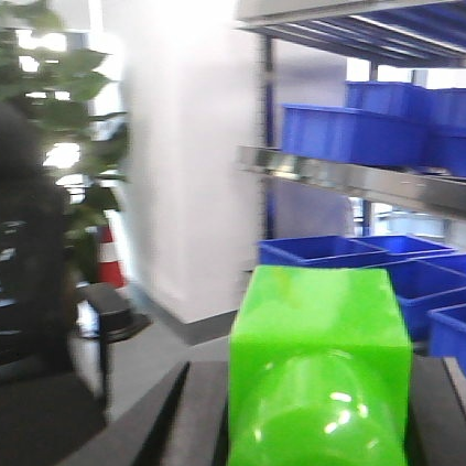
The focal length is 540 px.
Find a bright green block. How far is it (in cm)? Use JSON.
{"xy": [320, 375], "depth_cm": 8.5}
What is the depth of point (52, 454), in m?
1.174
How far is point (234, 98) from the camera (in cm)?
212.8
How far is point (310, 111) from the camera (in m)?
1.751
